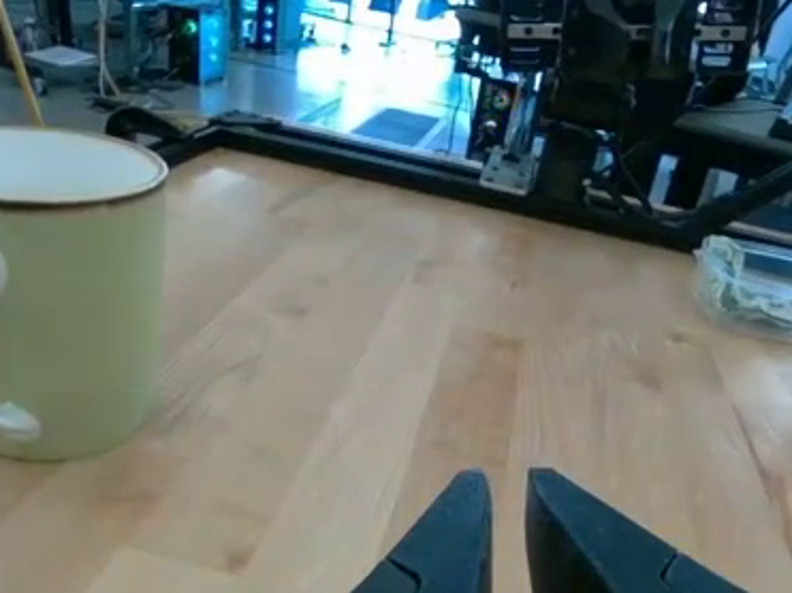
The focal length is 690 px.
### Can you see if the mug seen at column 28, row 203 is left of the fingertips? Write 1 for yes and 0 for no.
1

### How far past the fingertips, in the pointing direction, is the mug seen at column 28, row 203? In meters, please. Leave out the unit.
0.143

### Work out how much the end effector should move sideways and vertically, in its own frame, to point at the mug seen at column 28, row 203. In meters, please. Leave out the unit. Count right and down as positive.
-0.151, -0.029

